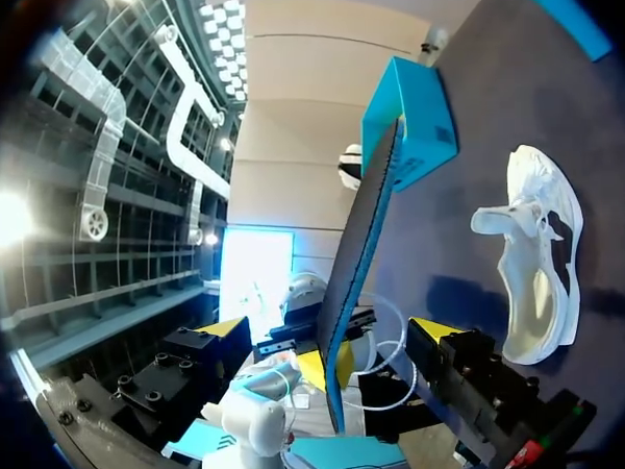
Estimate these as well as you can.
Estimate the camera's range to the point at (305,138).

2.12m

Estimate the camera's range to the point at (450,338).

0.07m

Estimate the camera's range to the point at (258,235).

1.88m

Estimate the camera's range to the point at (429,165).

0.49m

Estimate the camera's range to the point at (141,226).

4.15m

Estimate the camera's range to the point at (443,211).

0.47m

Checking: how far is the point at (253,240) from my camera right now?

1.87m

What's the 3D distance the point at (443,211) to the point at (305,138)?

1.94m

